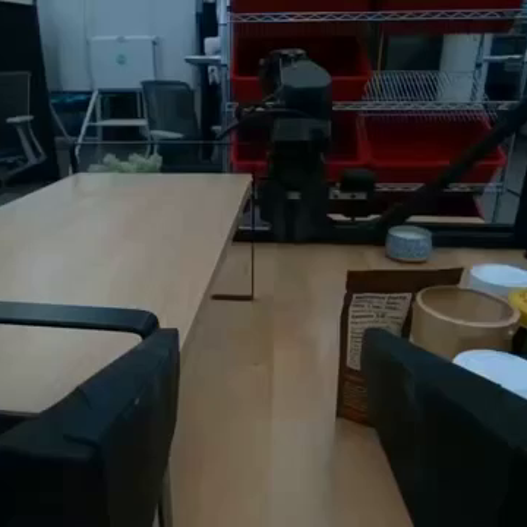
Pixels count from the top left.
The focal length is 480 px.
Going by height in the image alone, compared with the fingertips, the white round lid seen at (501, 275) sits higher.
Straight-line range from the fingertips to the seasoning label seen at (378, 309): 23 centimetres.
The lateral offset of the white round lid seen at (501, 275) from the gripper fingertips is 19 centimetres right.
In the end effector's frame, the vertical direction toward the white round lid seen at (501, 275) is down.
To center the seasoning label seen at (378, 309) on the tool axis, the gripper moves 9 centimetres right and 8 centimetres down.
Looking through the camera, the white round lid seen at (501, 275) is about 34 centimetres away.
